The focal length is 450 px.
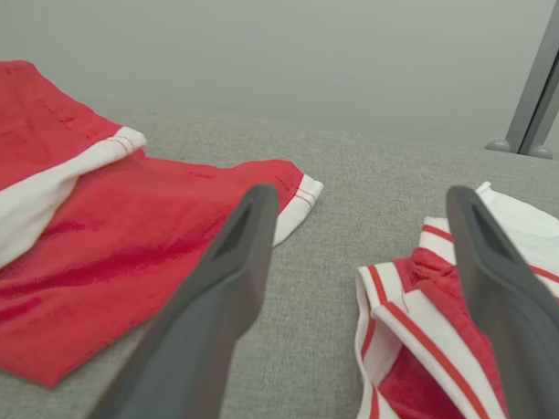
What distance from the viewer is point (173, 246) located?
8.81 inches

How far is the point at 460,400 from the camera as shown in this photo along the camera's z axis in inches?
5.75

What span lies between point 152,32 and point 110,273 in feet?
1.744

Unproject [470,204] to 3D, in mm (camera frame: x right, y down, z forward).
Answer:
(40, -1, 90)

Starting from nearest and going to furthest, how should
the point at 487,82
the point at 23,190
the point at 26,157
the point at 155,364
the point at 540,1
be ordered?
the point at 155,364 → the point at 23,190 → the point at 26,157 → the point at 540,1 → the point at 487,82

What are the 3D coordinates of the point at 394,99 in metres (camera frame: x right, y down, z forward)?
(0.168, -0.162, 0.640)

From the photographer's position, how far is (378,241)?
25.3 cm

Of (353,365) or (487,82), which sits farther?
(487,82)

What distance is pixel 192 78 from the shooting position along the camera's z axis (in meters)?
0.687

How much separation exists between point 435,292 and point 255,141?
8.61 inches

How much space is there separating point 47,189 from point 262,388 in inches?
4.97

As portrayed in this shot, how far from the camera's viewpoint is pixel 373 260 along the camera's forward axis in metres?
0.240

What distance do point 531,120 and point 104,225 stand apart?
24.83 inches

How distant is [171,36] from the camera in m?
0.654

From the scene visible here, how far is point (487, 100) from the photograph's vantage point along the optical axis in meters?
0.610

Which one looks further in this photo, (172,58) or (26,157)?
(172,58)

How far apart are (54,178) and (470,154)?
11.80 inches

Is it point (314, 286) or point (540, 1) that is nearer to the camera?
point (314, 286)

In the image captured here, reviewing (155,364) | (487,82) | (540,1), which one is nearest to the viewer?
(155,364)

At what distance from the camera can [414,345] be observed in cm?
16.1

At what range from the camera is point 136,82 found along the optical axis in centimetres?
70.7

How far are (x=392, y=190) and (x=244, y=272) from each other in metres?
0.231

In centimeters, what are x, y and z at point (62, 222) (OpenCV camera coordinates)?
(-9.3, 0.5, 21.9)
